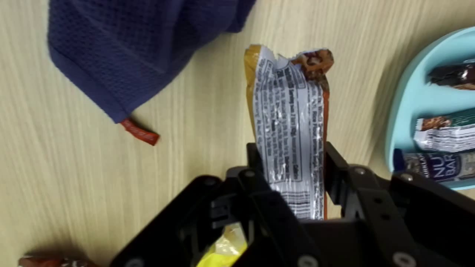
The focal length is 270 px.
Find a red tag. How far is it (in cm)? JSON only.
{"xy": [143, 134], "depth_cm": 28.2}
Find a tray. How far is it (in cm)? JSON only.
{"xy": [402, 100], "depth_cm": 26.7}
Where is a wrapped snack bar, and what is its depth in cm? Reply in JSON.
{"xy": [289, 111], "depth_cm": 14.3}
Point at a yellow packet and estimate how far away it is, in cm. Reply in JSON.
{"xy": [222, 254], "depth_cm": 27.0}
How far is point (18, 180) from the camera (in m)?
0.304
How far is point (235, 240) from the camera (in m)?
0.275
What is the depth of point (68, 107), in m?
0.272
